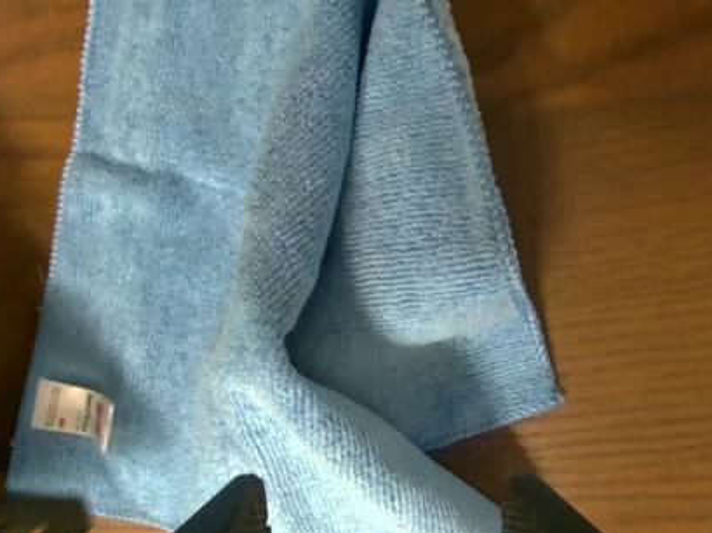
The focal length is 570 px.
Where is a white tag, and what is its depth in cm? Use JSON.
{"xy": [75, 408], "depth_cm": 24.2}
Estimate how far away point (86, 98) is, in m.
0.217
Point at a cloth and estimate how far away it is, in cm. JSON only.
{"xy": [288, 307], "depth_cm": 16.8}
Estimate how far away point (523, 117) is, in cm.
18.6
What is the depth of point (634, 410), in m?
0.195
